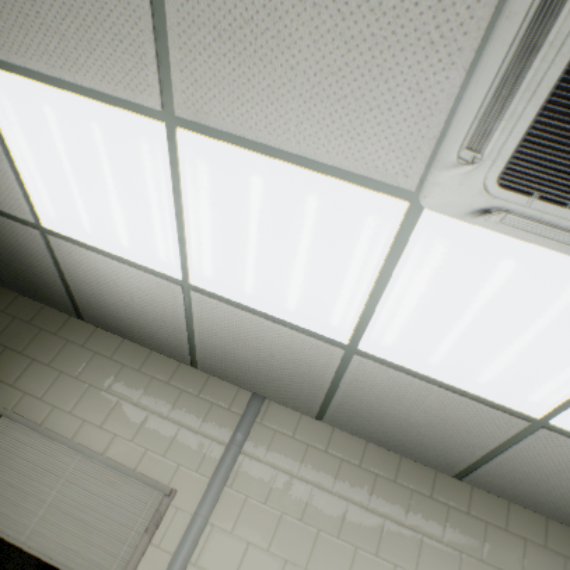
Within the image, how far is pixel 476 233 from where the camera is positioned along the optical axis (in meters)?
1.67

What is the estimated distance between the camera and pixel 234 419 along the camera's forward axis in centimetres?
311

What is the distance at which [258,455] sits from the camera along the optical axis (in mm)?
2959

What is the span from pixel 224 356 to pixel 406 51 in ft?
6.99

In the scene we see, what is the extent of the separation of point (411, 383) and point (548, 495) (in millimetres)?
1228

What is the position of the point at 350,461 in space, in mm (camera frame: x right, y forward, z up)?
(450, 3018, -1236)

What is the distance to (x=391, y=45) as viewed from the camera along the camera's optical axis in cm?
137

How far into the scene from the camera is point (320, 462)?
298 centimetres

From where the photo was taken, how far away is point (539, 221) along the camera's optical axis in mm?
1487

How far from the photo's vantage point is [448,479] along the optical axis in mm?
3023

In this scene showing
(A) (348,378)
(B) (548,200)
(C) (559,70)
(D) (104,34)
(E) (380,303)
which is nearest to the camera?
(C) (559,70)

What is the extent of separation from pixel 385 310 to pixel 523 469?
144 centimetres

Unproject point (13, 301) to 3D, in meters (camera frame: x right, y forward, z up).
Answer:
(-2.22, 3.52, -0.15)

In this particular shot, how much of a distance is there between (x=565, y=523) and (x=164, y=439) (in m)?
2.71

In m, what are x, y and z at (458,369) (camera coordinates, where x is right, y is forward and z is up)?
(0.84, 2.21, -0.42)

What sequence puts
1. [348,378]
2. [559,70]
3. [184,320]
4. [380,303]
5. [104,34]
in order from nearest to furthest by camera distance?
1. [559,70]
2. [104,34]
3. [380,303]
4. [348,378]
5. [184,320]

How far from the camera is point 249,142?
177 centimetres

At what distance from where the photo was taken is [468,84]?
1.36 meters

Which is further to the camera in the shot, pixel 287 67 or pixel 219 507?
pixel 219 507

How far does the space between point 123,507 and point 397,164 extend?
2452 millimetres

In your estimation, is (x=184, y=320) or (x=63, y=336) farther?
(x=63, y=336)

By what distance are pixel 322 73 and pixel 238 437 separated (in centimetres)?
230

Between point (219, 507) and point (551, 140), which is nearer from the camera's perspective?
point (551, 140)
